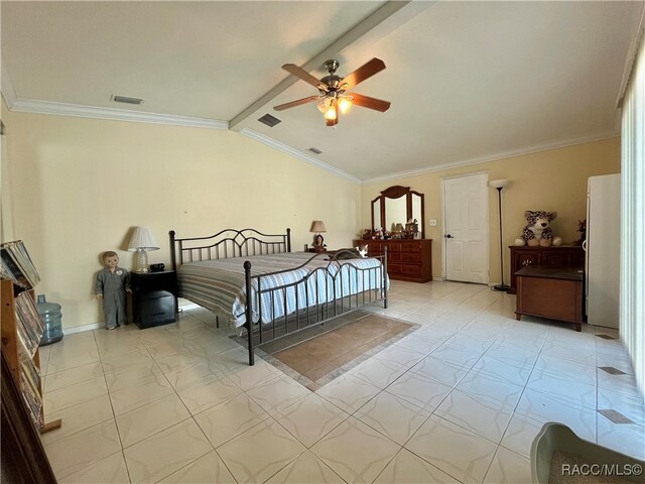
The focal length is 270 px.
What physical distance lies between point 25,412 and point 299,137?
4619 millimetres

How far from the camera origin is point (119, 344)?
2.93 m

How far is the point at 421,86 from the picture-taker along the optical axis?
3.15 metres

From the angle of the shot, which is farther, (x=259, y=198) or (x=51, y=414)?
(x=259, y=198)

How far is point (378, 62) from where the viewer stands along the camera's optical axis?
7.21 feet

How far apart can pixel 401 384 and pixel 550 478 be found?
99 centimetres

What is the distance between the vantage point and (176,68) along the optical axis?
9.06ft

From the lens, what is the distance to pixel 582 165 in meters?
4.20

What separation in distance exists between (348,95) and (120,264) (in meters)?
3.52

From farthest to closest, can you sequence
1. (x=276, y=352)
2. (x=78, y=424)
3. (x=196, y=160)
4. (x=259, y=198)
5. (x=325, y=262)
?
1. (x=259, y=198)
2. (x=196, y=160)
3. (x=325, y=262)
4. (x=276, y=352)
5. (x=78, y=424)

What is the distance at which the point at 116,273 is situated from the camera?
3.46m

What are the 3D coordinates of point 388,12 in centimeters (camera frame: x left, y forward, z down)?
(-52, 215, -181)

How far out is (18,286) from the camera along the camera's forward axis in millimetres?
1504

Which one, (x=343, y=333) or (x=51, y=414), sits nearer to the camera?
(x=51, y=414)

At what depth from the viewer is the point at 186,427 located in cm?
166

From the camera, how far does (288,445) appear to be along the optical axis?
1.51 metres

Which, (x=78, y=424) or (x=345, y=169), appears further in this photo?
(x=345, y=169)

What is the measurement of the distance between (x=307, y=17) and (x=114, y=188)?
3.11m

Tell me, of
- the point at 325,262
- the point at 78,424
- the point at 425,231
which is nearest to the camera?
the point at 78,424

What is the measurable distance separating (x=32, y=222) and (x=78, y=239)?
16.7 inches

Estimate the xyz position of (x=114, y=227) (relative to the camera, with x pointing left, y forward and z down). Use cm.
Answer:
(271, 355, -19)

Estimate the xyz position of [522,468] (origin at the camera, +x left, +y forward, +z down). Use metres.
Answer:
(-0.98, 1.33, 1.10)

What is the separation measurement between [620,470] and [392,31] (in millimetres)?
3122
